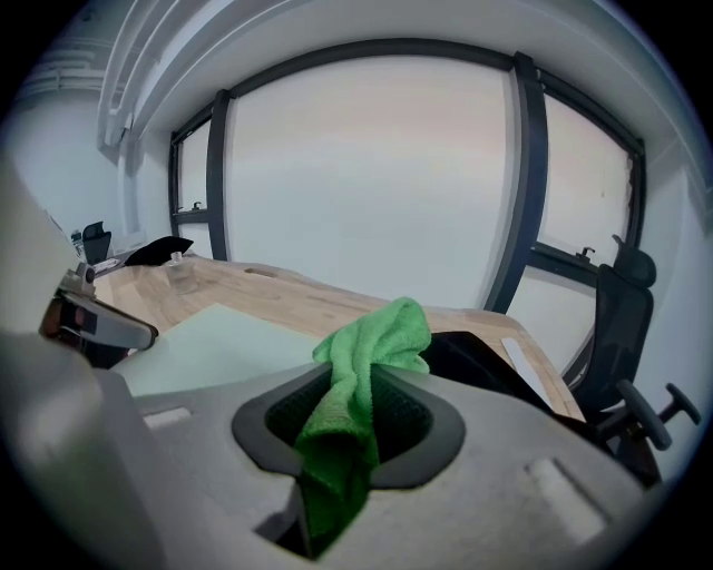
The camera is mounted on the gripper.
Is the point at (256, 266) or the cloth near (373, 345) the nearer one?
the cloth near (373, 345)
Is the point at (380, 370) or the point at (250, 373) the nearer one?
the point at (380, 370)
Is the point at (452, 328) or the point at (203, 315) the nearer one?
the point at (203, 315)
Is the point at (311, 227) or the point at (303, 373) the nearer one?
the point at (303, 373)
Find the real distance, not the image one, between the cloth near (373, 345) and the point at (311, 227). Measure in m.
0.790 meters
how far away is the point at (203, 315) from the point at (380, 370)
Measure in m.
0.217 meters
